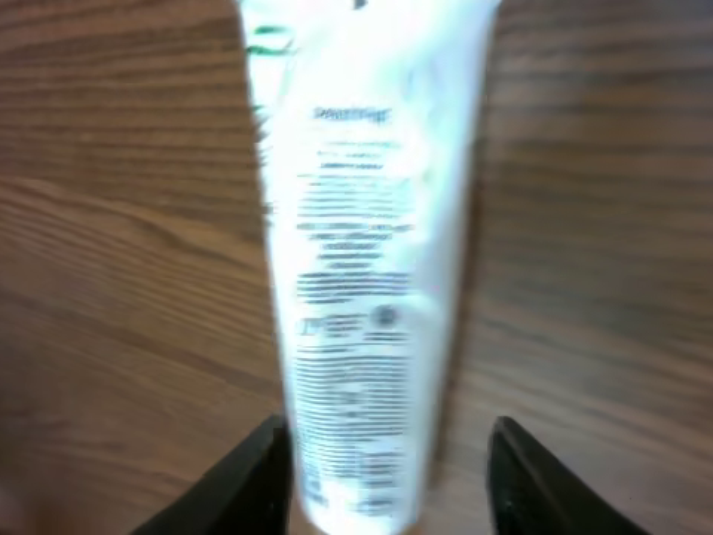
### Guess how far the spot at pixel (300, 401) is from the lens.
about 166 millimeters

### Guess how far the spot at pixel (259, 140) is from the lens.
about 183 millimeters

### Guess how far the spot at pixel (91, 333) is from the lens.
about 278 millimeters

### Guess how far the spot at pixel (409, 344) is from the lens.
about 159 millimeters

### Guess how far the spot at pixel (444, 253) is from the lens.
about 154 millimeters

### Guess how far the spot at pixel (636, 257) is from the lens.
about 142 millimeters

